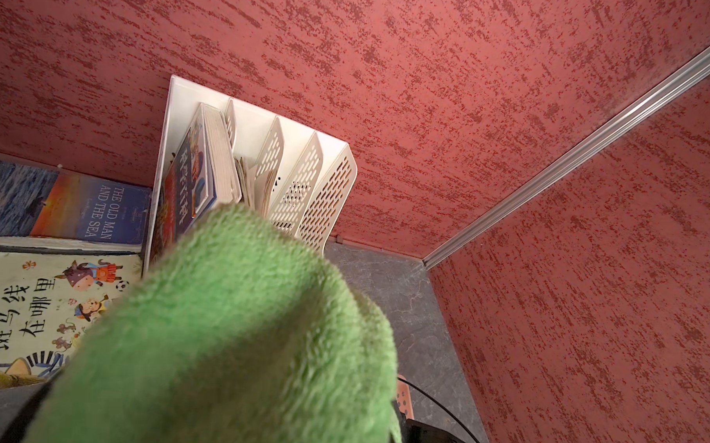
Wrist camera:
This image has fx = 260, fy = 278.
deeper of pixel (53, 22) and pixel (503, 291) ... pixel (503, 291)
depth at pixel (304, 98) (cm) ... 48
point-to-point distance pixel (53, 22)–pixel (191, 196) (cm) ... 28
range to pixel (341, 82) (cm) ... 47
